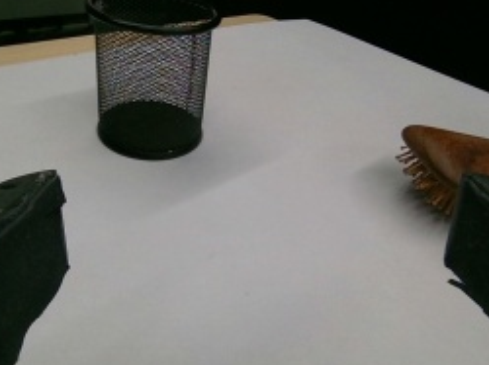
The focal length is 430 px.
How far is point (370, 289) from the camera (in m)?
0.244
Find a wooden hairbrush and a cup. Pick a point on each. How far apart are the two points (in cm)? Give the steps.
Wooden hairbrush: pixel (443, 155), depth ~ 29.2 cm
Cup: pixel (161, 32), depth ~ 25.4 cm
Difference across the image ~ 20.1 cm
Depth difference = 29.2 - 25.4 = 3.8 cm
Total distance = sqrt(difference across the image**2 + depth difference**2) = sqrt(20.1**2 + 3.8**2) = 20.5 cm
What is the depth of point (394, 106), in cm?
45.5
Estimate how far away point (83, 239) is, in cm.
24.3
